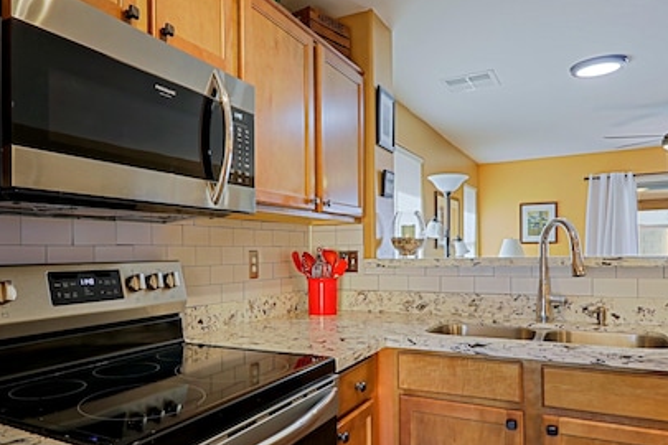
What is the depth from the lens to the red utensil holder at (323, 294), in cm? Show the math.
Opposite edges: (322, 277), (322, 316)
True size parallel to the image plane ≈ 17.8 cm
Size in the image = 316 − 277 = 39 px
Focal length ≈ 520 px
Depth = focal length × true size ÷ size in the image = 520 × 17.8 ÷ 39 = 237.3 cm
